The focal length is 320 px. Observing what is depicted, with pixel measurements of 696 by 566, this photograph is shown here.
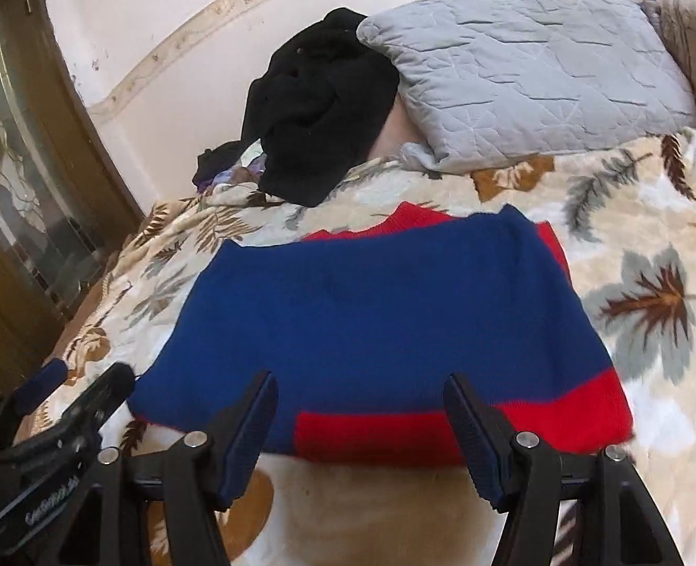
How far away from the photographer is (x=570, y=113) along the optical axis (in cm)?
31.4

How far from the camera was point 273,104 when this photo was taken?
0.59m

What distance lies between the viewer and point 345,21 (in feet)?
1.81

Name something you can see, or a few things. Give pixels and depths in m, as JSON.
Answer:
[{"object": "sweater", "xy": [378, 308], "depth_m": 0.250}, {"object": "red hem", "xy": [561, 413], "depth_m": 0.140}]

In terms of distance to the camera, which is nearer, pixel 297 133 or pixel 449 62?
pixel 449 62

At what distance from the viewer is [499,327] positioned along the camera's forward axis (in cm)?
19.9

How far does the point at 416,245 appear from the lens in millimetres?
292

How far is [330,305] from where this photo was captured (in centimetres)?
27.2

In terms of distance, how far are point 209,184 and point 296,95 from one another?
39.1 centimetres

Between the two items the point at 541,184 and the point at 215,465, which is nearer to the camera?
the point at 215,465

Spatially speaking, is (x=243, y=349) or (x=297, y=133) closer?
(x=243, y=349)

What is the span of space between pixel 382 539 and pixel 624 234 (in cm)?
33.5

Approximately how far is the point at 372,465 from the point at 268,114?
67.4 cm

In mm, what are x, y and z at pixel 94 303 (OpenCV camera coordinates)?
(-589, 44, 573)

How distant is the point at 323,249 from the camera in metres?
0.34

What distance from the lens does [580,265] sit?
0.23 m

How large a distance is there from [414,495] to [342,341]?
124 millimetres

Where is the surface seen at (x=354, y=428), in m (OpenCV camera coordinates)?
(0.003, 0.088, 0.181)
